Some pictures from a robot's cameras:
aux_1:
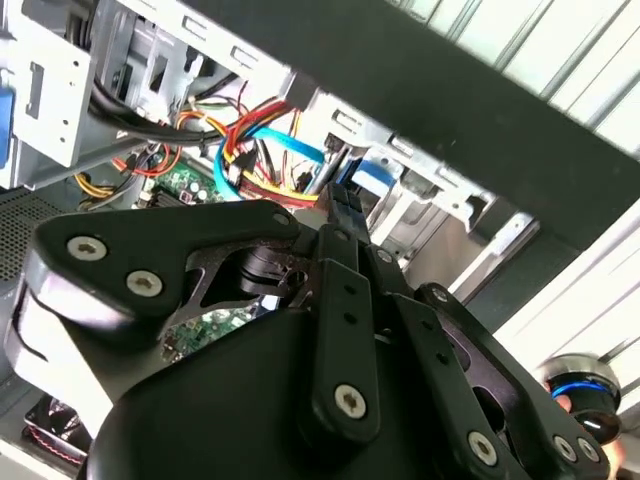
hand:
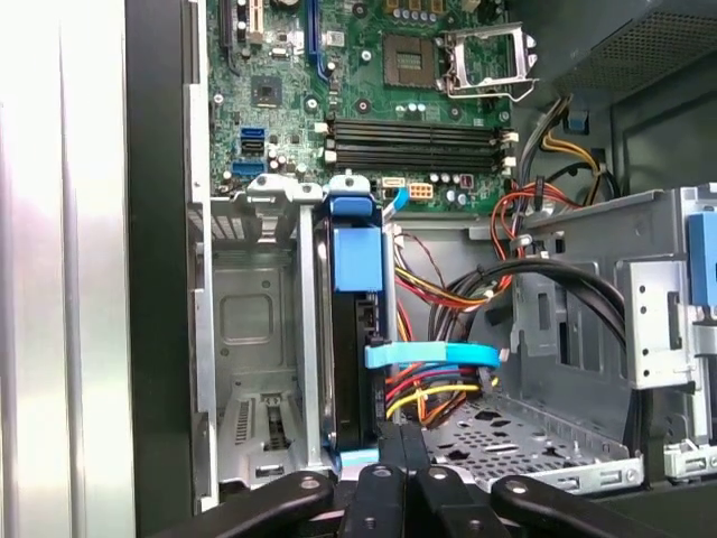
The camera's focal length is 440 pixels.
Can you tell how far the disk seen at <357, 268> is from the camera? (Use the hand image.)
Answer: Approx. 189 mm
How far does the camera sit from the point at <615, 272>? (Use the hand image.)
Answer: Approx. 267 mm
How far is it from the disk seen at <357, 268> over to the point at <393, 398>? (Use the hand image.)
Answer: Approx. 58 mm
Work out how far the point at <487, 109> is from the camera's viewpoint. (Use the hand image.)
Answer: Approx. 366 mm
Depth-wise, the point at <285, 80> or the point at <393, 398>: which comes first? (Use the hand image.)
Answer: The point at <393, 398>
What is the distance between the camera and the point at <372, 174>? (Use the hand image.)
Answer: Approx. 340 mm
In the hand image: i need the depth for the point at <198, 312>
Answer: Approx. 164 mm
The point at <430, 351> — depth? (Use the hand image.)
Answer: Approx. 181 mm
